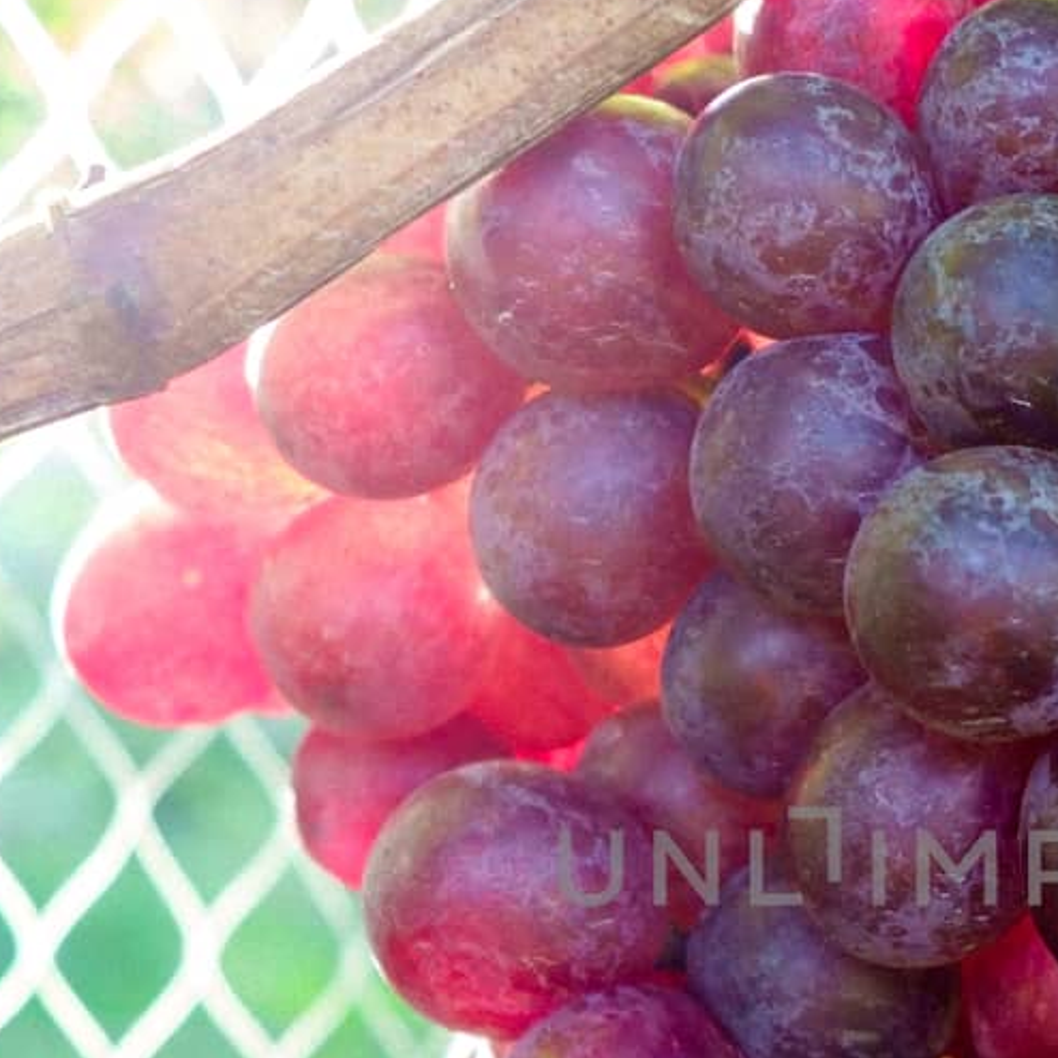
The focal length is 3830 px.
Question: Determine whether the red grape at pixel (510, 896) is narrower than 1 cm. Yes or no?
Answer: no

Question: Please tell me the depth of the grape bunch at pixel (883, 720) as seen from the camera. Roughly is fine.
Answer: 26 cm

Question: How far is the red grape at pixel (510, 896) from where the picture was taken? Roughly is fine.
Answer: 28 cm

